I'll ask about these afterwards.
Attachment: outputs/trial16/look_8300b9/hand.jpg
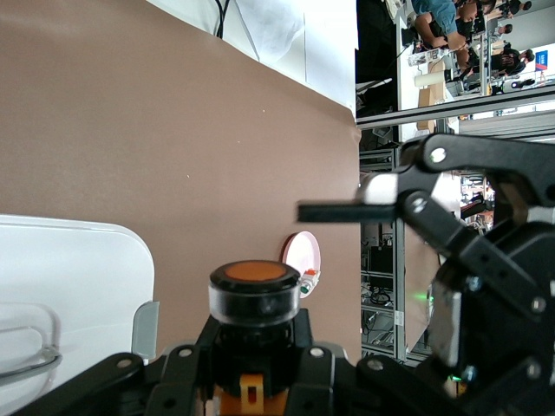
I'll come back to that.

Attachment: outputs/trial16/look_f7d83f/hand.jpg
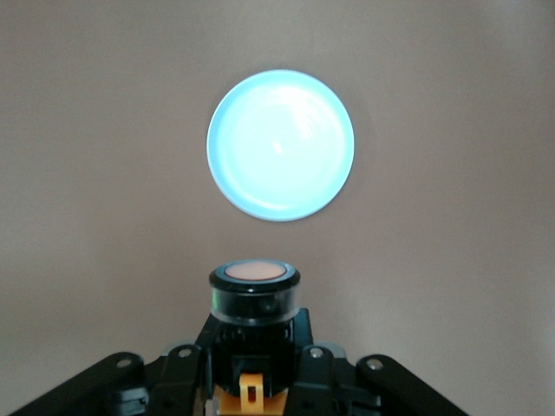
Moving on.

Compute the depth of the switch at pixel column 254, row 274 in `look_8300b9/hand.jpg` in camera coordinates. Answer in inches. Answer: 5.1 in
